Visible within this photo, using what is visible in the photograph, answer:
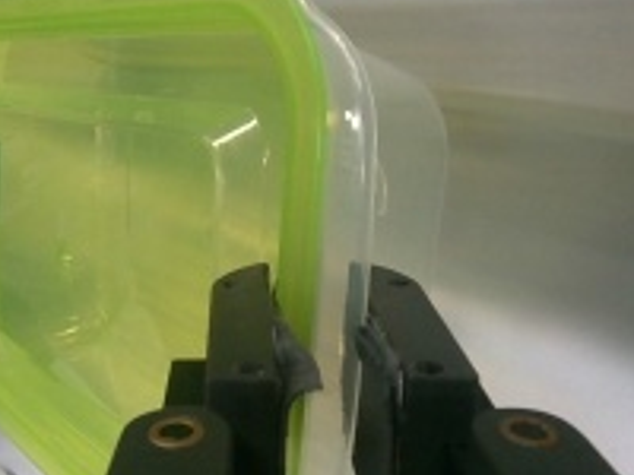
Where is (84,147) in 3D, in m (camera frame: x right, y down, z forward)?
(-0.064, -0.025, 0.186)

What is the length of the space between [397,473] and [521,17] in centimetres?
12.7

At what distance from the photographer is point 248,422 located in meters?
0.073

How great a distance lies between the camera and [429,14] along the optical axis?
0.612 feet

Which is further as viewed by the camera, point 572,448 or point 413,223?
point 413,223

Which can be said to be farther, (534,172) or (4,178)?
(4,178)

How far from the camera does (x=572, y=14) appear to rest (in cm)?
16.2

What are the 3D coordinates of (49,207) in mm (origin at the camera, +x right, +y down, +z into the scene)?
(-77, -9, 193)

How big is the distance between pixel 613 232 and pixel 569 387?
1.36 inches

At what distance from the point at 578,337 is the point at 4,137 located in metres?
0.157

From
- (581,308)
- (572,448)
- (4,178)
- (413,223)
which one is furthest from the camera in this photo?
(4,178)

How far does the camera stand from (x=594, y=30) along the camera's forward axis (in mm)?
158

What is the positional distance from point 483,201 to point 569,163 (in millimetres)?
21

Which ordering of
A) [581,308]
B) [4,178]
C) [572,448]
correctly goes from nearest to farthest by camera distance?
1. [572,448]
2. [581,308]
3. [4,178]

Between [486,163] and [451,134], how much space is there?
0.047ft

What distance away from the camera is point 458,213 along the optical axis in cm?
17.5

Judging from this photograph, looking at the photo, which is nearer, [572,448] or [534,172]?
[572,448]

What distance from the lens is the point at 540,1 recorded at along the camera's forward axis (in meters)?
0.168

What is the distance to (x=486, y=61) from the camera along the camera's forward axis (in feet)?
0.558

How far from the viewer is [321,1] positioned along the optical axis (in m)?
0.213

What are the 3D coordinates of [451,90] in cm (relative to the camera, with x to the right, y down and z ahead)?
(3.2, -3.5, 17.3)

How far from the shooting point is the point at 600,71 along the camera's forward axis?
152 mm
